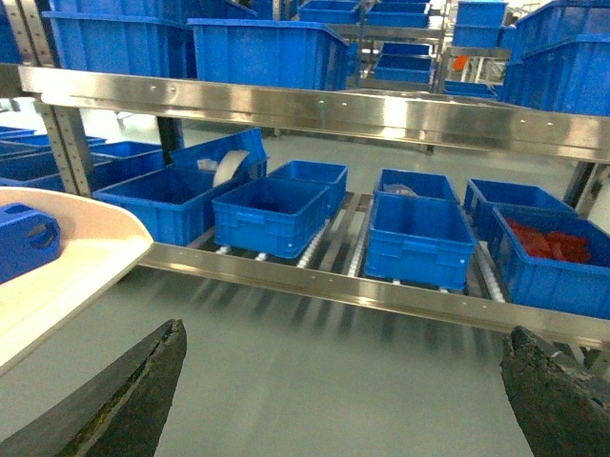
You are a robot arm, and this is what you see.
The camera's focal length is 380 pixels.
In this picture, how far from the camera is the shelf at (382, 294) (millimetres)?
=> ~1173 millimetres
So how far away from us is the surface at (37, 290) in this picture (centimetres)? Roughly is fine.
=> ~29 centimetres
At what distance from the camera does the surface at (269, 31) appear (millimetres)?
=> ~904 millimetres
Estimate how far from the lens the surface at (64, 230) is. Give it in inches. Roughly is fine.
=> ~13 inches
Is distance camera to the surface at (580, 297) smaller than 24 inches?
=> No
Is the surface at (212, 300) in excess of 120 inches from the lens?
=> No
